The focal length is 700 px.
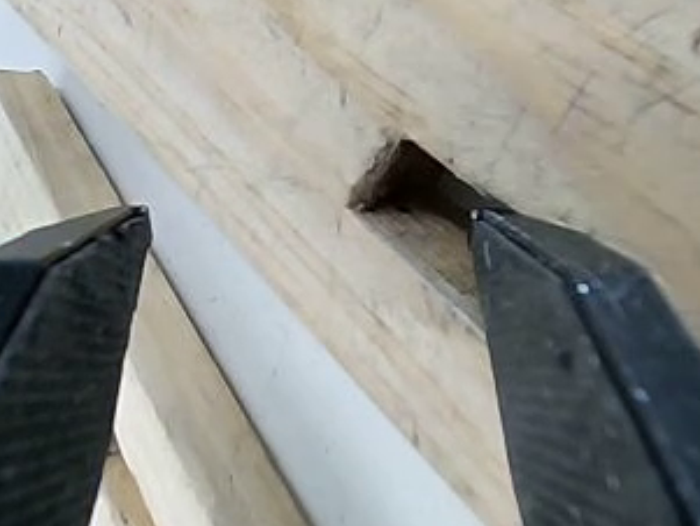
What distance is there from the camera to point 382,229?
0.10 metres

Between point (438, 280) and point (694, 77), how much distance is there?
41mm

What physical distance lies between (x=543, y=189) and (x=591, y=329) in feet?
0.10

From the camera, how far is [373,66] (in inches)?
4.05

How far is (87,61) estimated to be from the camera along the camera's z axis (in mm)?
136

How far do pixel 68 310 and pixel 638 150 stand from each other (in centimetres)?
6.8

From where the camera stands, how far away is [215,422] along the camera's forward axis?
142 millimetres

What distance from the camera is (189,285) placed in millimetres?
152

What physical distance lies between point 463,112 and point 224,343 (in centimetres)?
7.5

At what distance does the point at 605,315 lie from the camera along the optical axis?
0.07m

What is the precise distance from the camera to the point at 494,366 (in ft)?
0.29

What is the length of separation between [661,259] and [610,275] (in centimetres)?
1.9

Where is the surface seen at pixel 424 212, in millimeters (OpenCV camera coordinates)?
(11, -8, 107)

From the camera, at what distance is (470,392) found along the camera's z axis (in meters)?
0.10

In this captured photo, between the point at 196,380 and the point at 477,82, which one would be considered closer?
the point at 477,82

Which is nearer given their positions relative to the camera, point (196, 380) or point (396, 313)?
point (396, 313)

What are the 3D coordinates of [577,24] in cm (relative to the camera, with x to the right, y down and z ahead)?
(2.9, -3.0, 8.7)

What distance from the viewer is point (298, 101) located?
110mm

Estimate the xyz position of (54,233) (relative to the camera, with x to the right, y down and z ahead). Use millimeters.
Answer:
(-35, -3, 82)

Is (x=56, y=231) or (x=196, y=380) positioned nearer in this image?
(x=56, y=231)

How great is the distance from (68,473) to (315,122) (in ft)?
0.20
